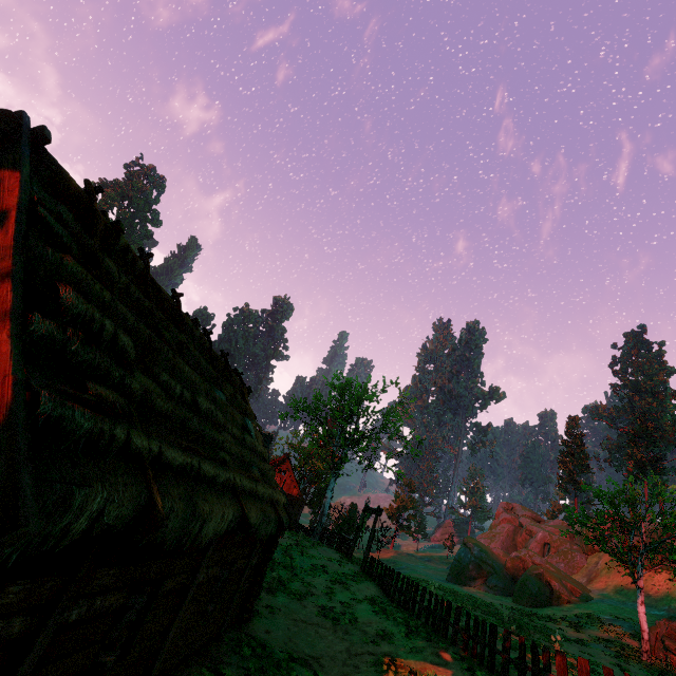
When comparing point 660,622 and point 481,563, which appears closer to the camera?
point 660,622

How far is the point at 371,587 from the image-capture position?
59.5 feet

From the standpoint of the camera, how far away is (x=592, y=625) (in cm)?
2445

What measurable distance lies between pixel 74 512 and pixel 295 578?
1876cm

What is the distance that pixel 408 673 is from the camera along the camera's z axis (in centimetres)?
1058

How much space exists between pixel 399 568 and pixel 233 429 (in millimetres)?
38511

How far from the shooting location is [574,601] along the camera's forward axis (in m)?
30.6

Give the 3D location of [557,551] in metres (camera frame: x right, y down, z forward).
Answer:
(27.13, 26.48, 41.84)

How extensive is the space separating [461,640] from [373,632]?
356 centimetres

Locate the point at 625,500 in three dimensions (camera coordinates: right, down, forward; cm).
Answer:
(1940, 1093, 2278)

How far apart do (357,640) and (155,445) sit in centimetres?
1227

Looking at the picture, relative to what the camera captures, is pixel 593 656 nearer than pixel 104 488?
No

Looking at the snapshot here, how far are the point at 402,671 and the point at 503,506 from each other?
52.4 m

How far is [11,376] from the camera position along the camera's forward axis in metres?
3.32

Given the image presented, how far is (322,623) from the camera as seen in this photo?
13.4m

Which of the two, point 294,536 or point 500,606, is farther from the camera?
point 500,606

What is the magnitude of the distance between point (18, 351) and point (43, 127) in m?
4.74

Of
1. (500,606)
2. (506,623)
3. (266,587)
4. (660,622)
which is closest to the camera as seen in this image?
(266,587)

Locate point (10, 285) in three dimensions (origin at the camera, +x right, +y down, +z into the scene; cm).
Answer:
(-381, -61, 392)

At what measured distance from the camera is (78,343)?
4.34 m

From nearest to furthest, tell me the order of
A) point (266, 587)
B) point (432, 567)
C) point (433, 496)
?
point (266, 587) < point (432, 567) < point (433, 496)

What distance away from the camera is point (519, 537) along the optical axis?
4706cm

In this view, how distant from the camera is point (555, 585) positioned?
31.6m
